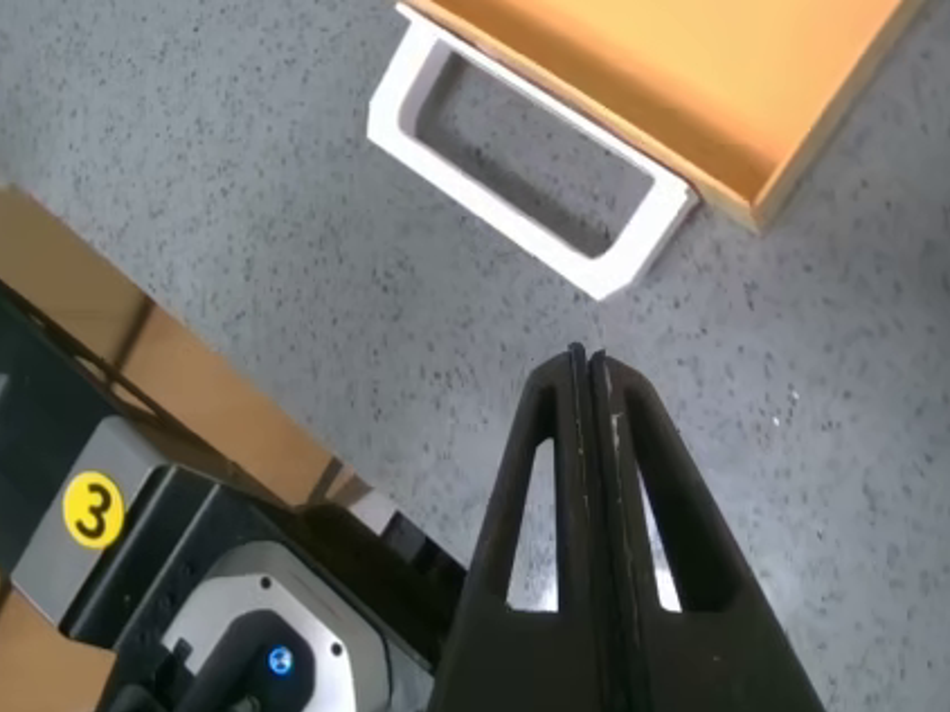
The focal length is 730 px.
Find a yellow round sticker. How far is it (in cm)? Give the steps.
Location: (91, 510)
Edges: (94, 472), (94, 548)
Size in the image = 548 - 472 = 76 px
True size ≈ 4.9 cm
Depth = focal length × true size / size in the image = 730 × 4.9 / 76 = 47.1 cm
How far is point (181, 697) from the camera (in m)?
0.46
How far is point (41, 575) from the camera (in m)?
0.48
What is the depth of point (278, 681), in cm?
45.2
